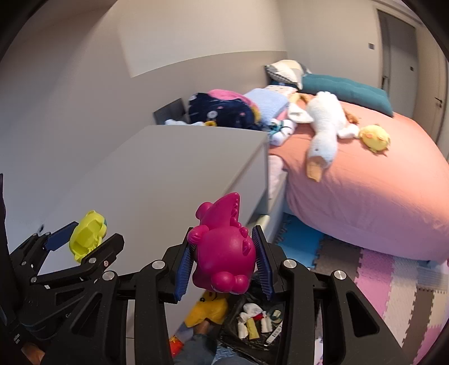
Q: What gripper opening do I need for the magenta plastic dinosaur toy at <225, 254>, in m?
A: About 0.031 meters
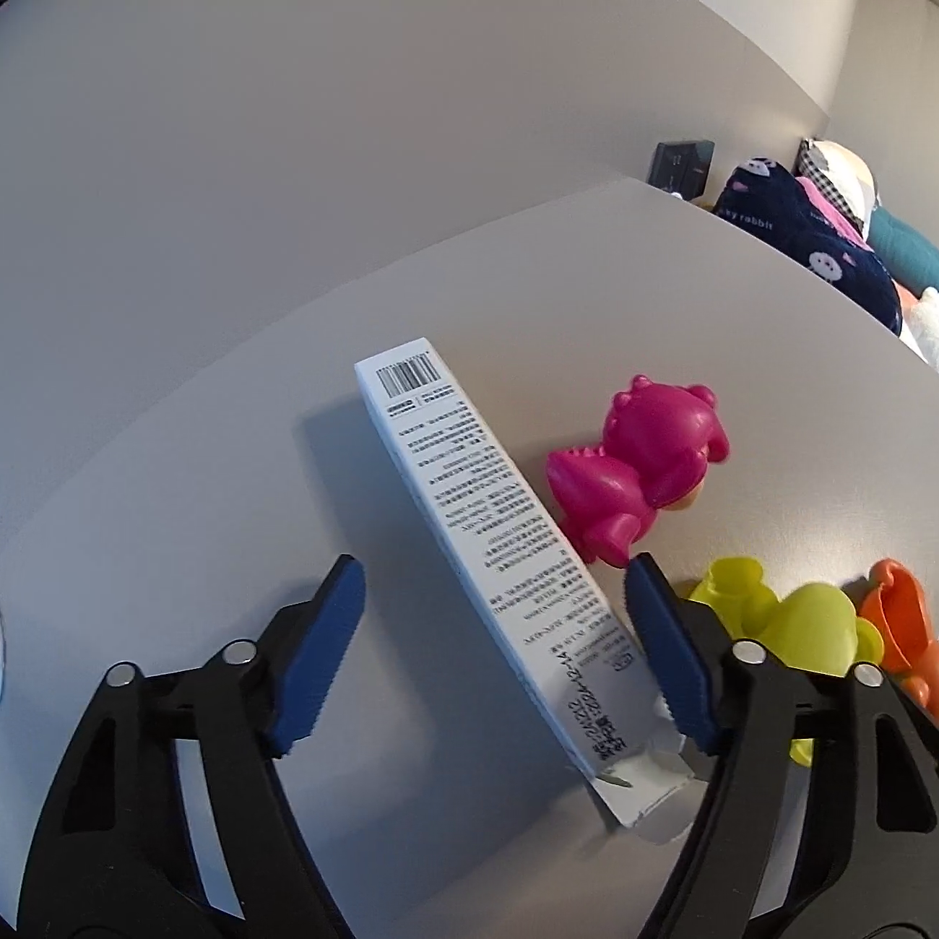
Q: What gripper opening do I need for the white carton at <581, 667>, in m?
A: About 0.028 meters
